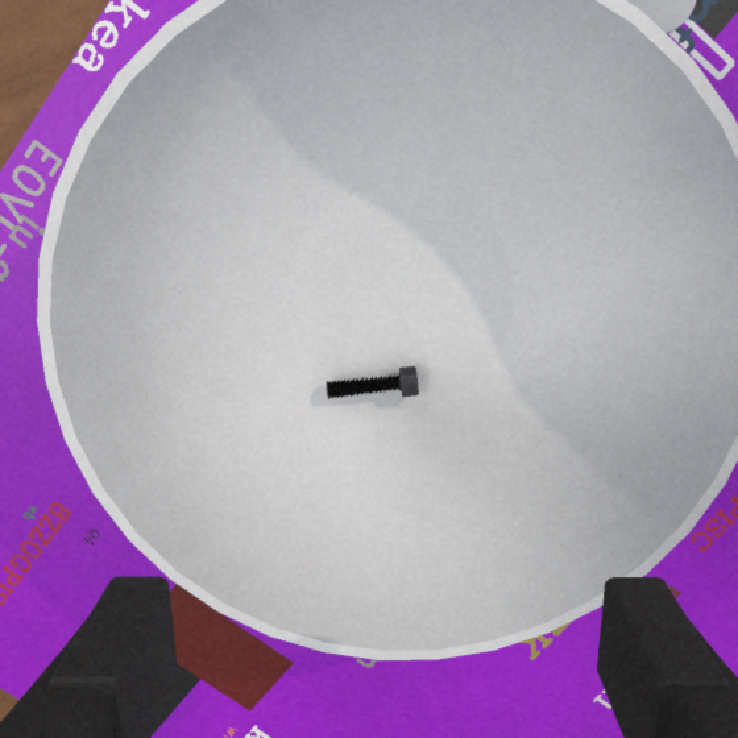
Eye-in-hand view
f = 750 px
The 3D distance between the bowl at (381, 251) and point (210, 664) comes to sixteen centimetres.
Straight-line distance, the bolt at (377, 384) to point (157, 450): seven centimetres.
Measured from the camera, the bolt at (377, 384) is twenty-three centimetres away.
